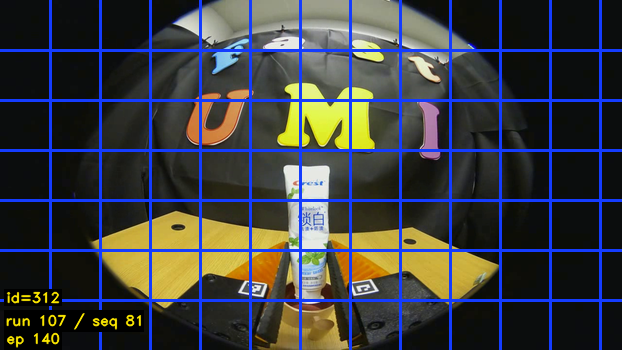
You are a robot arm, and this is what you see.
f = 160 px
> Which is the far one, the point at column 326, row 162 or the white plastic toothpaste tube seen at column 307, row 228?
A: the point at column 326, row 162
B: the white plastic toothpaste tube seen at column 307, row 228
A
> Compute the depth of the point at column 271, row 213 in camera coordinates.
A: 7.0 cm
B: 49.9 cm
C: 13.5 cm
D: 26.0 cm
B
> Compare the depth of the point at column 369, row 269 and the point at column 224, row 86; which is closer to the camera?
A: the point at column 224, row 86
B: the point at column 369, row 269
B
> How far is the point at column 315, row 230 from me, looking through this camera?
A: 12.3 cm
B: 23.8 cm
A
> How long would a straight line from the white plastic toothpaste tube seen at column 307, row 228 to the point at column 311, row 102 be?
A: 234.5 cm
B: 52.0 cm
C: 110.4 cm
B
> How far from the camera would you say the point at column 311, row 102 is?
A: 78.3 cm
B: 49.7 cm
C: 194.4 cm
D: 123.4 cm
B
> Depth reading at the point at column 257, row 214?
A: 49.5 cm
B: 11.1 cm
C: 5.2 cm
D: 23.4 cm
A
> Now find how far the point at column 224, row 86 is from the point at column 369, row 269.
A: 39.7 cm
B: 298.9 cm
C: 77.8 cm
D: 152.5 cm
C
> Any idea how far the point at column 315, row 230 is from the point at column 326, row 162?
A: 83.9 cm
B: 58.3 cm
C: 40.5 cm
C
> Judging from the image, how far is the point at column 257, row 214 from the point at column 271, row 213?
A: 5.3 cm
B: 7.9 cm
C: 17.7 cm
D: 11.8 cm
A
